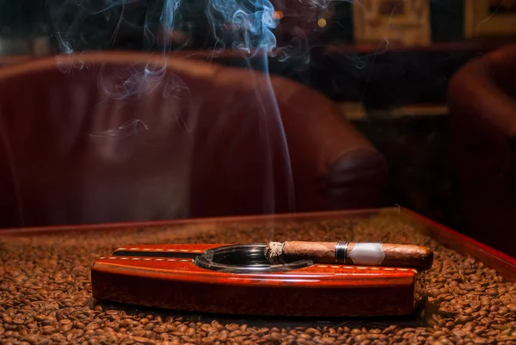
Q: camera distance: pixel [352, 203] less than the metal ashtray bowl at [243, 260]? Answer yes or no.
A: No
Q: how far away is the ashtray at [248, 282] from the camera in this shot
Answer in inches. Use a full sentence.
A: The distance between the lens and the ashtray at [248, 282] is 25.7in.
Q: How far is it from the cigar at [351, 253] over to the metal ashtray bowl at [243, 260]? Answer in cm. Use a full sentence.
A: A straight line from the cigar at [351, 253] to the metal ashtray bowl at [243, 260] would be 9.8cm long.
